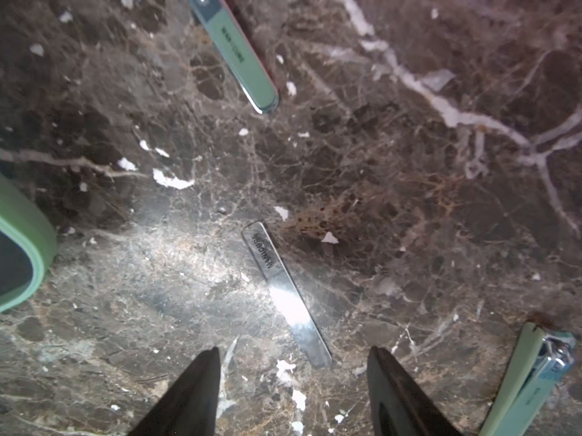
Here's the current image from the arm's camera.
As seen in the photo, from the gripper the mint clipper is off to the left.
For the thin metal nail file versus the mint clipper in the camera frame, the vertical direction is down.
